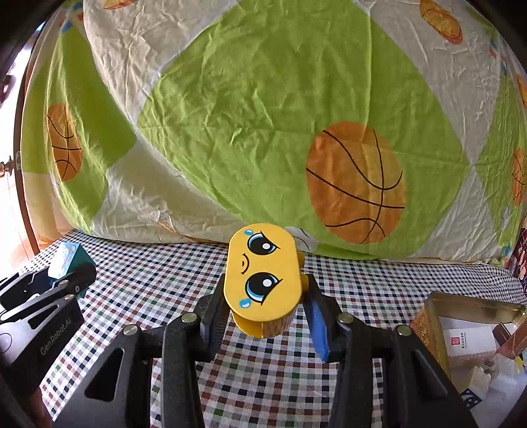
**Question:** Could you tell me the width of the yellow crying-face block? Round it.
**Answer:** 0.04 m

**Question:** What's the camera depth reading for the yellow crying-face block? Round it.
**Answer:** 0.09 m

